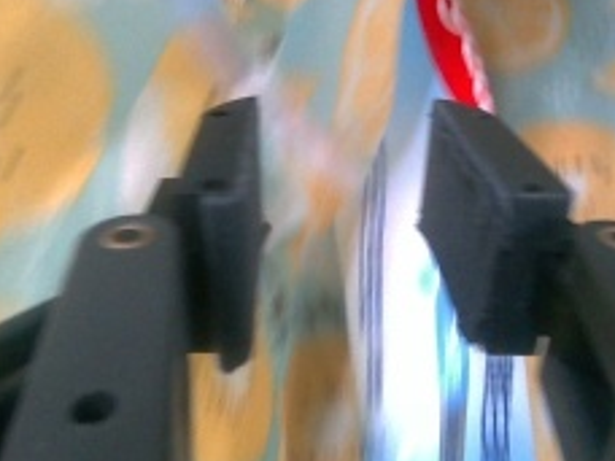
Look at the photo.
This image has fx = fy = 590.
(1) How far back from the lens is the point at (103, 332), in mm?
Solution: 62 mm
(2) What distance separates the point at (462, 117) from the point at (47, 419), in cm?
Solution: 8.2 cm
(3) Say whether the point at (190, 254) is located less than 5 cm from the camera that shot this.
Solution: no
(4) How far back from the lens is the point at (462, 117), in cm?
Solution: 10.5 cm
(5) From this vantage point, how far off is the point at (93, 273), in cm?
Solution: 7.1 cm
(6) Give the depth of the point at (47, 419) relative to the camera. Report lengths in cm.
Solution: 5.2 cm
